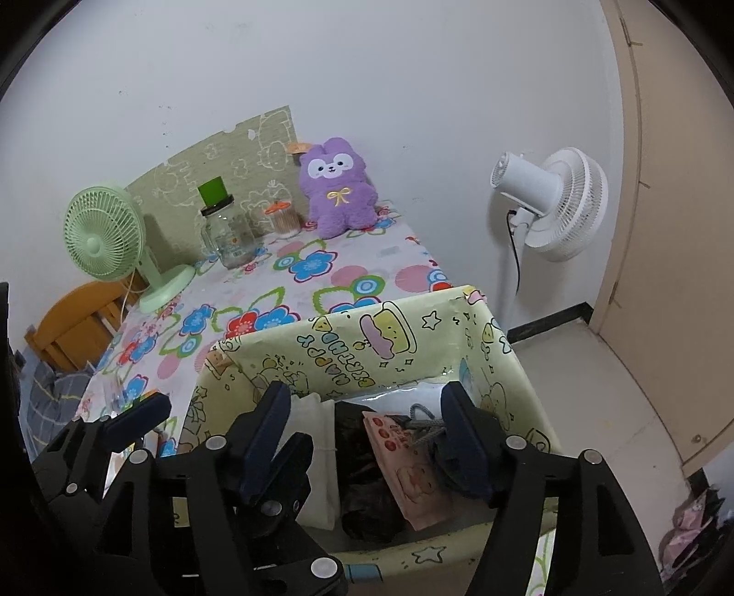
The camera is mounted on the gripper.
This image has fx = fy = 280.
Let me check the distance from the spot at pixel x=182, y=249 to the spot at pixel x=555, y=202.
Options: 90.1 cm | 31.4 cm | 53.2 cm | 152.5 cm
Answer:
90.1 cm
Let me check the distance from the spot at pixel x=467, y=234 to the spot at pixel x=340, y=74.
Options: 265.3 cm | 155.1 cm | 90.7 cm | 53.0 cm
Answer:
53.0 cm
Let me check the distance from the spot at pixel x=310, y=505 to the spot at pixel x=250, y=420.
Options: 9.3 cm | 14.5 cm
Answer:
9.3 cm
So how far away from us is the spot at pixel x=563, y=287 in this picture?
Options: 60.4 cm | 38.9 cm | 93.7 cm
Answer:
93.7 cm
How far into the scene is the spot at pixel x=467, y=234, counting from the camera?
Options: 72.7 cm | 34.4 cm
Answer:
72.7 cm
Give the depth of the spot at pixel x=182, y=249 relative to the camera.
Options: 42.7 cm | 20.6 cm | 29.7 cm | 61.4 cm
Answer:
61.4 cm
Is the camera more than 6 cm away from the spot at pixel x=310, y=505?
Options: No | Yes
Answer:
Yes
